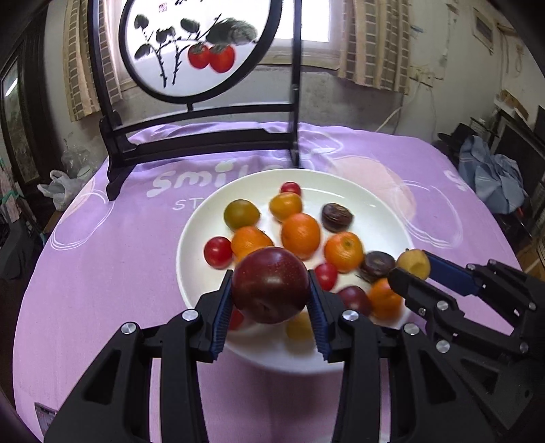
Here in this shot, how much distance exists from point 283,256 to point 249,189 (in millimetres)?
193

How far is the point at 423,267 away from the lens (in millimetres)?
108

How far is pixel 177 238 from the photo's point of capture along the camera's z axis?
24.5 cm

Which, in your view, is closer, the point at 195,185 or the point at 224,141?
the point at 195,185

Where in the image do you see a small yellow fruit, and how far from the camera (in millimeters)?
(414, 262), 110 millimeters

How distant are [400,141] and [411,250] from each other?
0.446 m

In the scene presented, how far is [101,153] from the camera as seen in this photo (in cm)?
86.4

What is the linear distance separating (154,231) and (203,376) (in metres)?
0.191

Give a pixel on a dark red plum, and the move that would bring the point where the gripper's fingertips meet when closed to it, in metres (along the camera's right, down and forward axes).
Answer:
(271, 285), offset (0.001, -0.008, -0.039)

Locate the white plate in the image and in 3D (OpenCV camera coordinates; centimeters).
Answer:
[363, 203], at (12.8, -2.8, 26.2)

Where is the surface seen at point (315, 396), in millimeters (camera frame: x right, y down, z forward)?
(39, 146, 131)

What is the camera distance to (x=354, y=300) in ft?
0.500

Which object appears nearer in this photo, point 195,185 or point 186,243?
point 186,243

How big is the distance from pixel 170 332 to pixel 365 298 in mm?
149

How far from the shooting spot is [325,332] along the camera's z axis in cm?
7.3

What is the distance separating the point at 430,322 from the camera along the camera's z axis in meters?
0.073

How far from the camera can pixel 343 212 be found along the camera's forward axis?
243 mm

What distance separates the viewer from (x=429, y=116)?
2.635ft

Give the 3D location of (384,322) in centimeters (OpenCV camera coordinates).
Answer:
(10.5, 8.9, 15.4)
